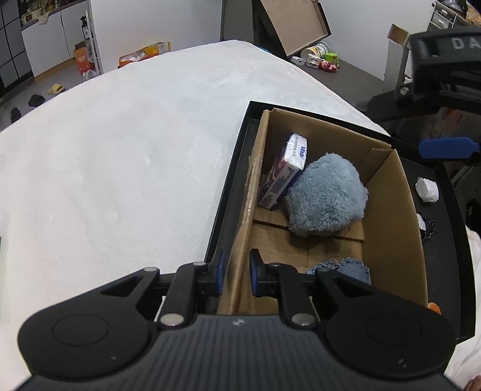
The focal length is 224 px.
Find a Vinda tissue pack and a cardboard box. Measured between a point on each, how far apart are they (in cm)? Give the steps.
Vinda tissue pack: pixel (284, 171), depth: about 19.4 cm
Cardboard box: pixel (388, 210), depth: about 19.3 cm
Offset in the image plane: about 11.9 cm
Depth offset = 19.4 - 19.3 = 0.1 cm
Distance = sqrt(offset in the image plane^2 + depth offset^2) = sqrt(11.9^2 + 0.1^2) = 11.9 cm
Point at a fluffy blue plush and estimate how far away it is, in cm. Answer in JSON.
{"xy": [326, 198], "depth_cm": 17.5}
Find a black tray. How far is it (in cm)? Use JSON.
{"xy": [228, 187], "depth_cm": 24.9}
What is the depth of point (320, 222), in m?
0.18
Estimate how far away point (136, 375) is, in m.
0.04
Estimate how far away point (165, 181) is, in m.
0.27
